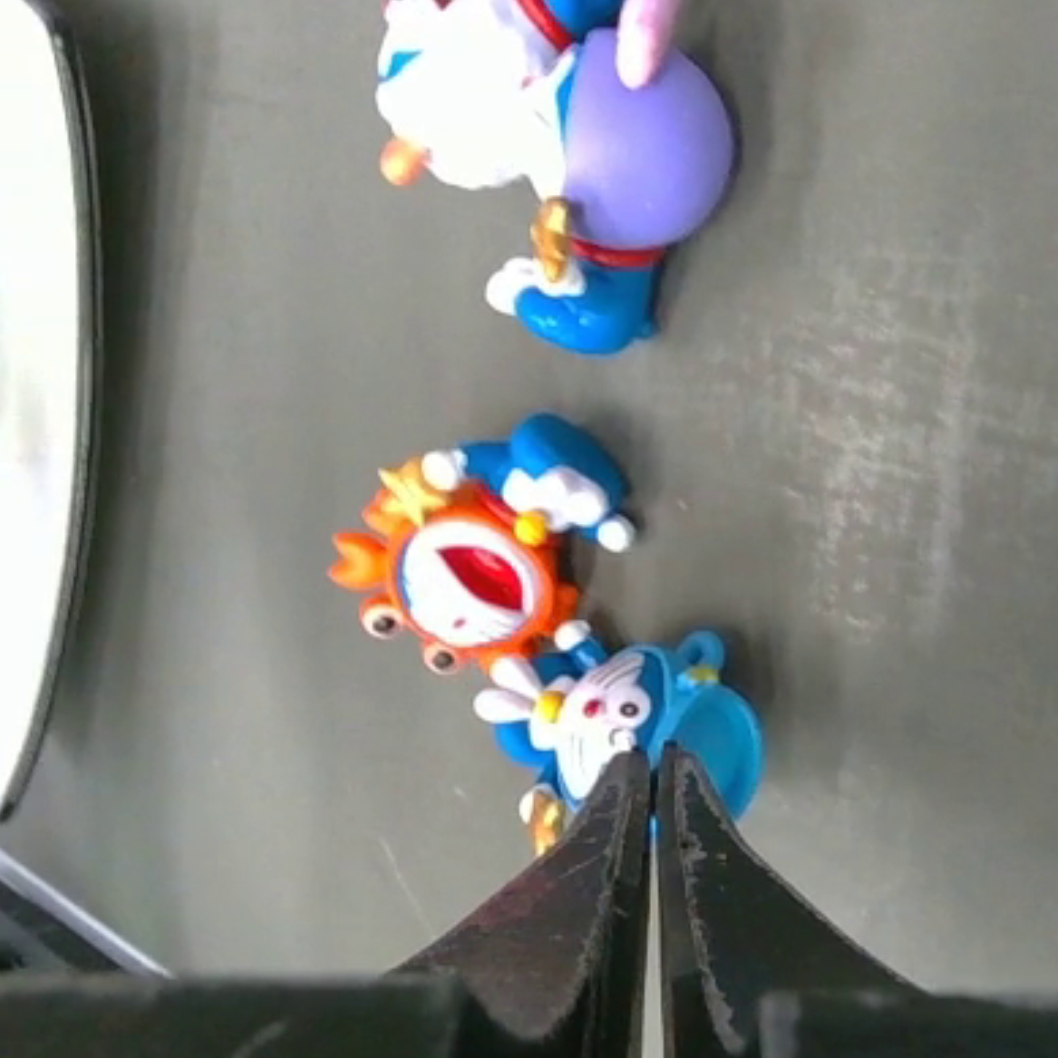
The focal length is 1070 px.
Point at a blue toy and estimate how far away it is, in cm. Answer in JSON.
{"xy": [550, 471], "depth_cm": 16.1}
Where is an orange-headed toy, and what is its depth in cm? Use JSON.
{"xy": [458, 572], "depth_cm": 17.1}
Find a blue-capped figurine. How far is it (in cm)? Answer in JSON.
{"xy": [512, 82], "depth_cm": 14.6}
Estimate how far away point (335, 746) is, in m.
0.245
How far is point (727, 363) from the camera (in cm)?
16.2
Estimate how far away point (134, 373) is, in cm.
26.4
